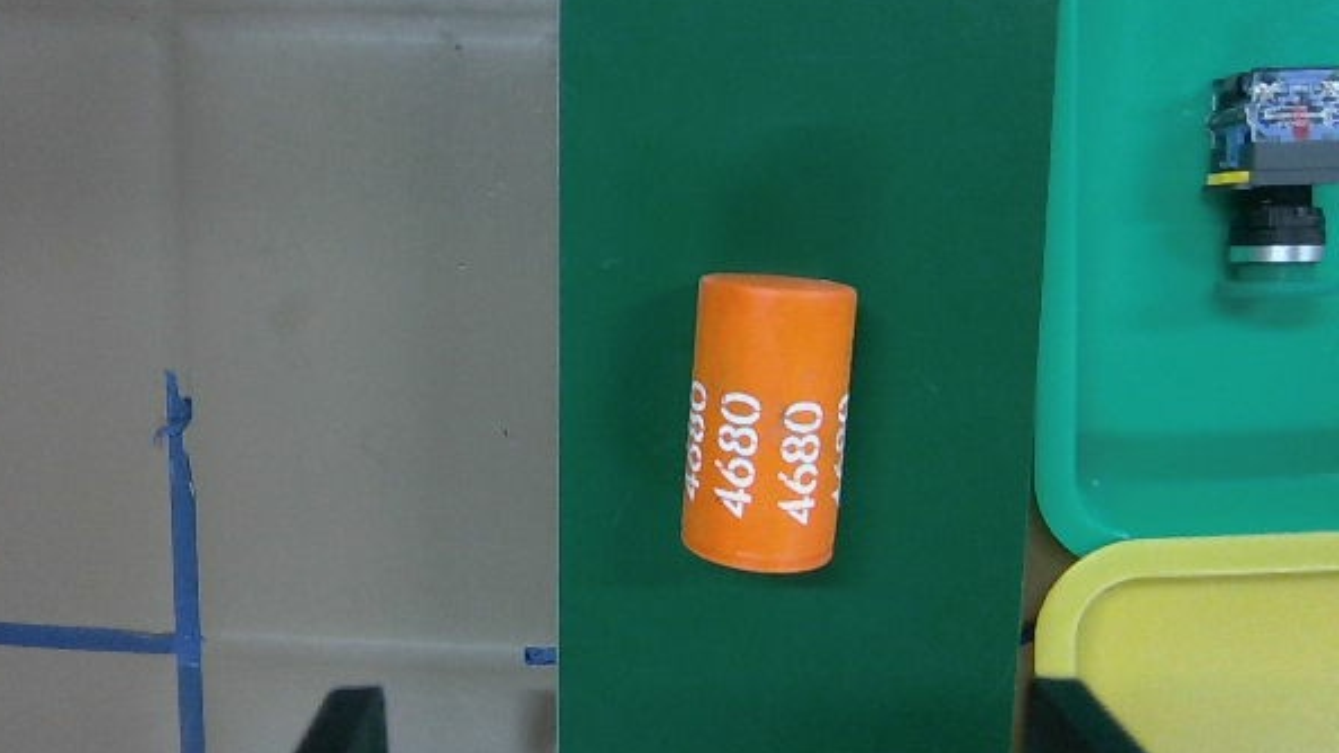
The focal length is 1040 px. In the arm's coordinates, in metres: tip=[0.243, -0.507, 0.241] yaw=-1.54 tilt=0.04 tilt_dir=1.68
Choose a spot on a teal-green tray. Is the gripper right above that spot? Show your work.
Teal-green tray: at (1186, 375)
Going straight down, the gripper lands at: (683, 474)
Gap right in the image ≈ 0.189 m
Gap up in the image ≈ 0.017 m
Image right, in the arm's axes = (cos(yaw), sin(yaw)) = (cos(-1.54), sin(-1.54)) = (0.031, -1.000)
Image up, in the arm's axes = (-sin(yaw), cos(yaw)) = (1.000, 0.031)
Move = gap right · image right + gap up · image up = 0.189 · (0.031, -1.000) + 0.017 · (1.000, 0.031) = (0.023, -0.188) m
Target = tip + move = (0.243, -0.507) + (0.023, -0.188) = (0.266, -0.695) m
Length of the move = √(0.023² + (-0.188)²) = 0.189 m
Lined up (within 0.02 m)? 0.189 ≥ 0.02, so no
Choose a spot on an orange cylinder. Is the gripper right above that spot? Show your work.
Orange cylinder: at (776, 334)
Going straight down, the gripper lands at: (683, 474)
Gap right in the image ≈ 0.025 m
Gap up in the image ≈ 0.044 m
Image right, in the arm's axes = (cos(yaw), sin(yaw)) = (cos(-1.54), sin(-1.54)) = (0.031, -1.000)
Image up, in the arm's axes = (-sin(yaw), cos(yaw)) = (1.000, 0.031)
Move = gap right · image right + gap up · image up = 0.025 · (0.031, -1.000) + 0.044 · (1.000, 0.031) = (0.045, -0.024) m
Target = tip + move = (0.243, -0.507) + (0.045, -0.024) = (0.288, -0.531) m
Length of the move = √(0.045² + (-0.024)²) = 0.051 m
Lined up (within 0.02 m)? 0.051 ≥ 0.02, so no
